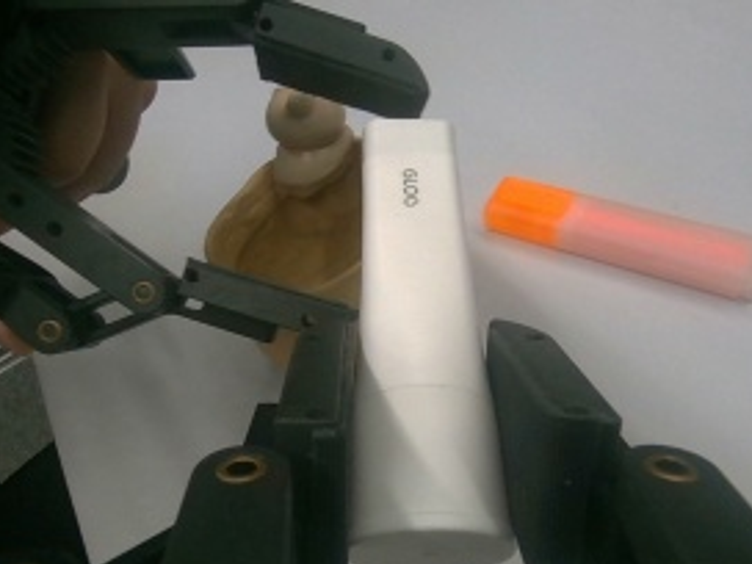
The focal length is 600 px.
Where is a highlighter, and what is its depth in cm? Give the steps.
Pixel: (706, 255)
Edges: (619, 267), (636, 208)
Span in the image = sqrt((636 - 619)**2 + (267 - 208)**2) = 61 px
Physical span ~ 2.5 cm
Distance = focal length * physical span / span in the image = 600 * 2.5 / 61 = 24.6 cm
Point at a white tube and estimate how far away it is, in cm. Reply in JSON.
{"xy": [429, 512], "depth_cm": 7.1}
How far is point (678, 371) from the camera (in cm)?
22.3
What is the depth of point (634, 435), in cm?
21.3
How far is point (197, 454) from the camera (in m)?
0.25
